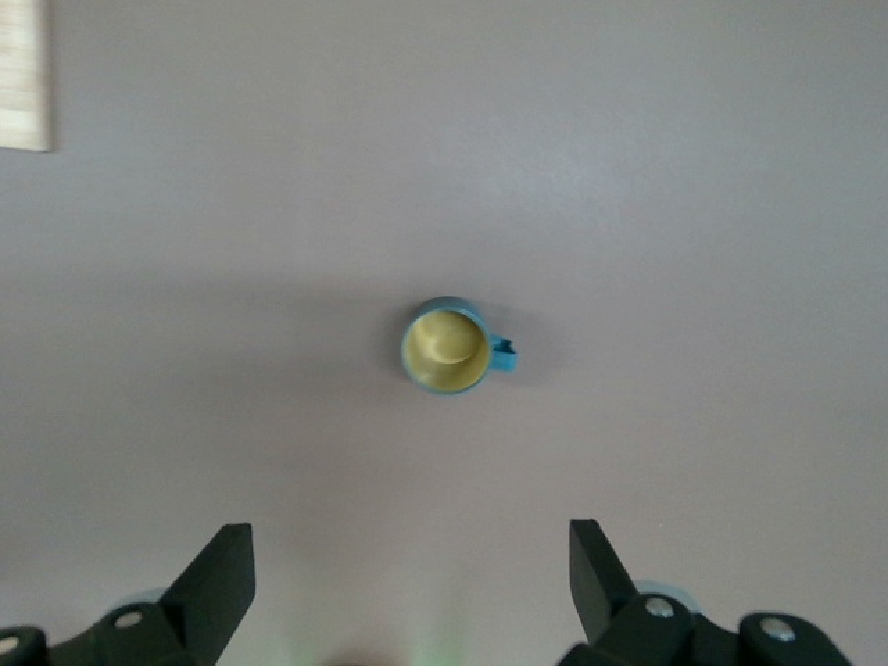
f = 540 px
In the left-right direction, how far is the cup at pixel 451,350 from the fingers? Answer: 0.7 inches right.
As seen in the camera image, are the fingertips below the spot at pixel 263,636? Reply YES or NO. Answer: NO.
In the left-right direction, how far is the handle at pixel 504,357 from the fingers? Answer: 2.7 inches right.
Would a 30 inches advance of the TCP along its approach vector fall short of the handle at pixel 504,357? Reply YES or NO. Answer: NO
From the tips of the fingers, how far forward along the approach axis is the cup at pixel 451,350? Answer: 16.2 inches in the pointing direction.
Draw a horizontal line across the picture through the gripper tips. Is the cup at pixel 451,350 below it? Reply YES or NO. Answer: NO.
